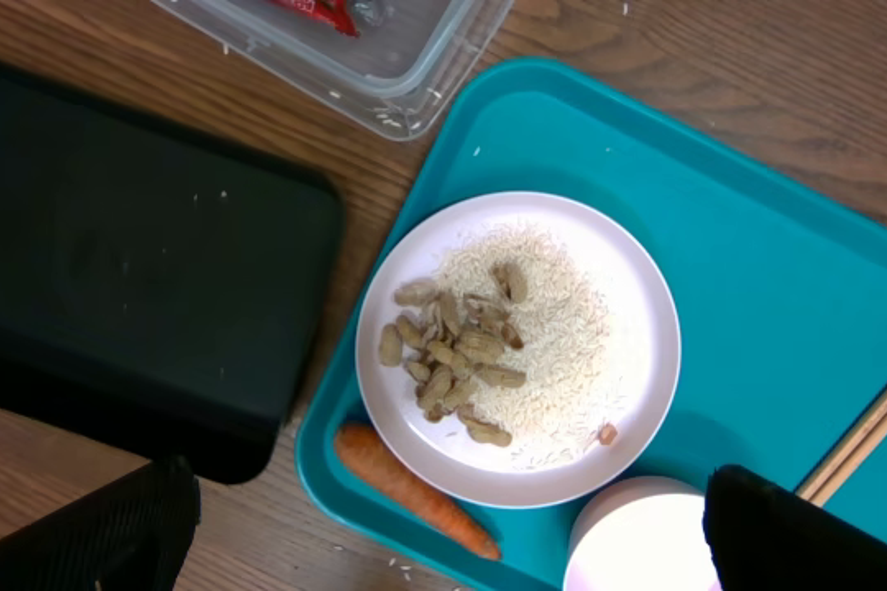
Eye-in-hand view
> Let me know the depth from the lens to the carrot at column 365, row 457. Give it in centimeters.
31.3 centimetres
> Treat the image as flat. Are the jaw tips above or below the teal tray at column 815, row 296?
below
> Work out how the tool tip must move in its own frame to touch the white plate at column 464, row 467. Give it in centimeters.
right: 0.7 centimetres, down: 16.8 centimetres and forward: 18.0 centimetres
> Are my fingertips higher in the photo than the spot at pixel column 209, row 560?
yes
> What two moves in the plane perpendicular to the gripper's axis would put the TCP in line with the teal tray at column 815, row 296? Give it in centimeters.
right: 21.7 centimetres and down: 6.6 centimetres
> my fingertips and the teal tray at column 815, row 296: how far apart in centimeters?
31.2 centimetres
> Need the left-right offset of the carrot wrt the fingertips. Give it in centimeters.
left: 5.1 centimetres
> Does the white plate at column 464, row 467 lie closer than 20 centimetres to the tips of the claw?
no
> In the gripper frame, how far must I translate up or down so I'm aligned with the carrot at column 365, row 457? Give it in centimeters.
down: 15.0 centimetres
